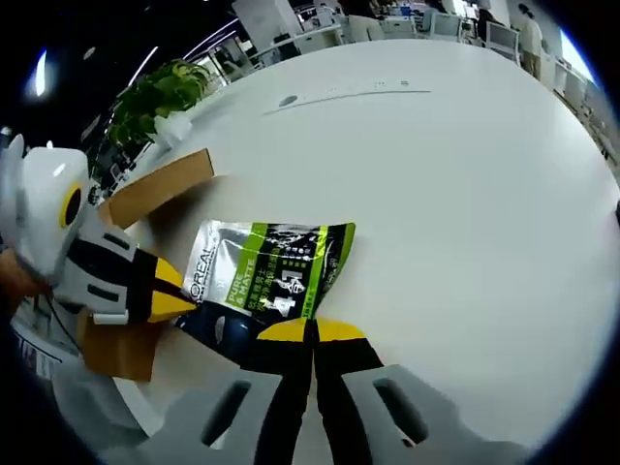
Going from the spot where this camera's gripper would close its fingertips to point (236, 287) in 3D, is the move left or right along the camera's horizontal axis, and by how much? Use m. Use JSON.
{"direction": "left", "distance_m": 0.070}

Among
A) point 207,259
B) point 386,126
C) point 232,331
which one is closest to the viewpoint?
point 232,331

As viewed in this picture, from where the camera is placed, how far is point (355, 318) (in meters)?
0.117

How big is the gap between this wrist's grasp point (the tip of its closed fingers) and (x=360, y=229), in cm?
6.4

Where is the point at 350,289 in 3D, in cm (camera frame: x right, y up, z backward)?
(2.5, -3.9, -12.7)

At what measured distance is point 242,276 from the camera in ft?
0.504

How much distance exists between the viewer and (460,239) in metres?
0.113

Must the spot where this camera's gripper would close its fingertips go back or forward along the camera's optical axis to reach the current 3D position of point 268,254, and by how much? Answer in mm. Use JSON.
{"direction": "forward", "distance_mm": 26}

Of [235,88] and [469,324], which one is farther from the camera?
[235,88]

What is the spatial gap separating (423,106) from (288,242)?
237 millimetres

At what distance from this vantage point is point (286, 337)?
0.269ft

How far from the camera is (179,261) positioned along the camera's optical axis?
0.206 metres

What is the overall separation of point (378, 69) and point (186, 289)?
1.556 feet

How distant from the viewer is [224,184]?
0.811ft

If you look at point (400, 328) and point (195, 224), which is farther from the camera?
point (195, 224)

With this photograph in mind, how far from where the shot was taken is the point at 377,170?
169 millimetres

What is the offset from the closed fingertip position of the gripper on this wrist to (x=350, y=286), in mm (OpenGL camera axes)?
(14, 18, -1)

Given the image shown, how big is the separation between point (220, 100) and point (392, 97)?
0.693 meters

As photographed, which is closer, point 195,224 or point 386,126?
point 386,126

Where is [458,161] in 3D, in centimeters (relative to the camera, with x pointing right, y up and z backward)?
(13.4, 6.2, -14.3)

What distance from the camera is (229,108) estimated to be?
0.476 meters

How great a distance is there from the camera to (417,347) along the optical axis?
0.093m

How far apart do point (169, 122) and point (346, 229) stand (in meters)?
0.659

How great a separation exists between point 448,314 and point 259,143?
29.3 centimetres

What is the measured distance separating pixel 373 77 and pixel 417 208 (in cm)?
30.3

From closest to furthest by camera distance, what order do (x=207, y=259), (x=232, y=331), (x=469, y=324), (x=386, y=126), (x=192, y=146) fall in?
(x=469, y=324)
(x=232, y=331)
(x=207, y=259)
(x=386, y=126)
(x=192, y=146)

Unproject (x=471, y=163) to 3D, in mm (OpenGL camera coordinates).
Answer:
(146, 60, -137)
